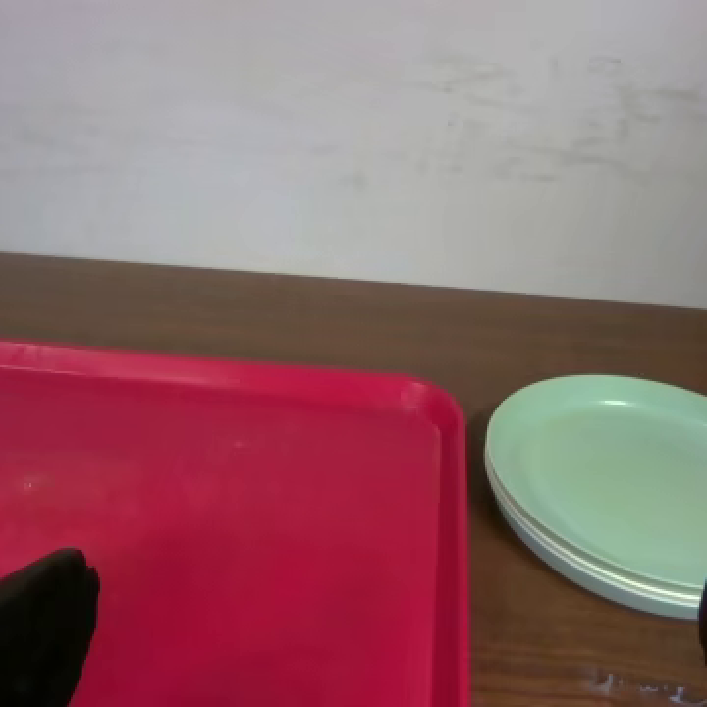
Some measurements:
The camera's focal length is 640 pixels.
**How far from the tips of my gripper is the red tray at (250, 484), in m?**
0.282 m

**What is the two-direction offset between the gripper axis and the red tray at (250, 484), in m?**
0.084 m to the left and 0.147 m down

